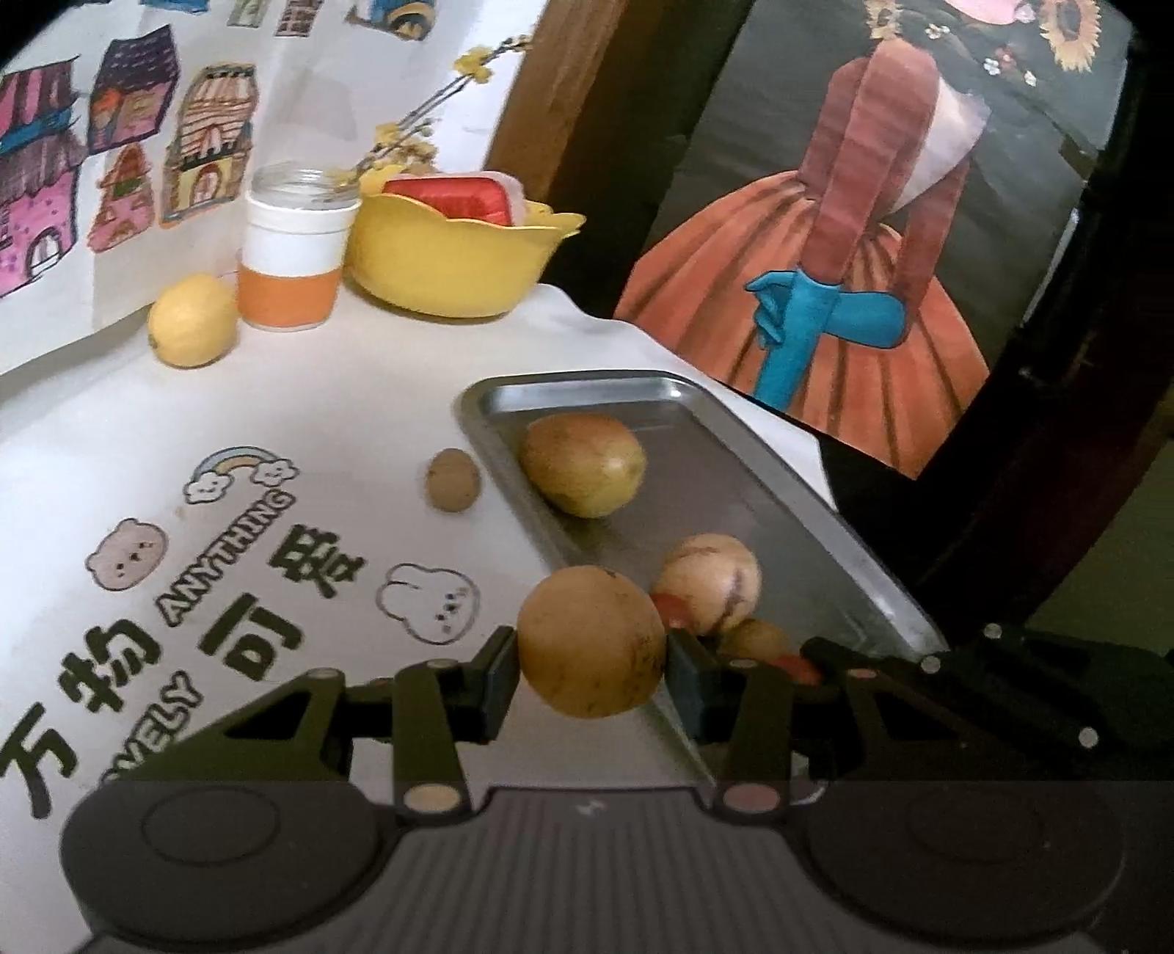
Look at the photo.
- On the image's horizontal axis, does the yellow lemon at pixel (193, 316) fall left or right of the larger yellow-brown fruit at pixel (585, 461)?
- Left
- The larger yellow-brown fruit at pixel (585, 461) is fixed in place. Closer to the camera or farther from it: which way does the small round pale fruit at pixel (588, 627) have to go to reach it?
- Farther
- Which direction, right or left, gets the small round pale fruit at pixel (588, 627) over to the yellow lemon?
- Left
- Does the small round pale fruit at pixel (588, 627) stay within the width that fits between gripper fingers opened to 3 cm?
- No
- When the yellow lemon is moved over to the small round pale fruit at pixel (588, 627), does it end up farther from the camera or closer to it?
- Closer
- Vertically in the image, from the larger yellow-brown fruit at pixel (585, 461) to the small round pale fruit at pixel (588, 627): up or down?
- Down
